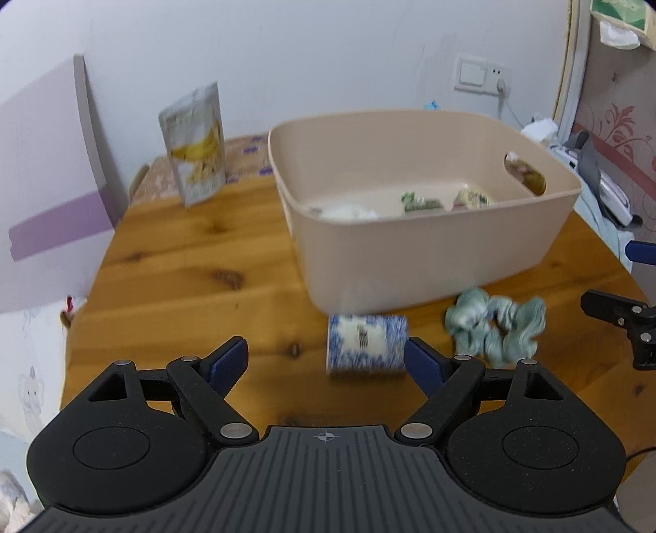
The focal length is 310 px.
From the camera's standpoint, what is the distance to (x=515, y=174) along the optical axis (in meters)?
0.323

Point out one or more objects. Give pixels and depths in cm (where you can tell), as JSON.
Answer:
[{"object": "blue-and-white box", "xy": [366, 343], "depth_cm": 22.5}, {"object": "wooden table", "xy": [184, 262], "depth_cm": 32.4}, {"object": "purple board", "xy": [44, 172]}, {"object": "pale green scrunchie", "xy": [496, 323], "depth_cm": 24.4}, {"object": "banana-chip pouch", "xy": [194, 143], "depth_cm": 36.0}, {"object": "round tin", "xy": [473, 199]}]

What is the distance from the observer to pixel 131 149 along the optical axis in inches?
20.69

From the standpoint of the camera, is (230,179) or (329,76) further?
(329,76)

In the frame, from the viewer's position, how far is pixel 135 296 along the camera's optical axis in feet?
0.952

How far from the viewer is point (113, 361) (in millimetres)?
235

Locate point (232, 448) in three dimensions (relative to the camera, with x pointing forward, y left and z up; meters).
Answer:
(0.055, 0.020, -0.038)

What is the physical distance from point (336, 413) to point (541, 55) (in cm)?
93.2

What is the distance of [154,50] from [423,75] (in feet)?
1.829

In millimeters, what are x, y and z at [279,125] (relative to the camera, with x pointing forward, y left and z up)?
(291, 49, 148)

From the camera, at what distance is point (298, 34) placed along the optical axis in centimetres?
45.0

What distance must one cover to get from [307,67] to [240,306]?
0.484m

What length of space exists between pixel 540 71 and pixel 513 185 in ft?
1.928

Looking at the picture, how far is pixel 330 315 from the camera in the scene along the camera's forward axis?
25.4 cm

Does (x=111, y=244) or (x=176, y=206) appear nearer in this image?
(x=111, y=244)

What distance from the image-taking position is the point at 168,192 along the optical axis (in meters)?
0.441

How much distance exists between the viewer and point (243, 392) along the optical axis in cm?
22.0

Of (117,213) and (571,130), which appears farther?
(571,130)
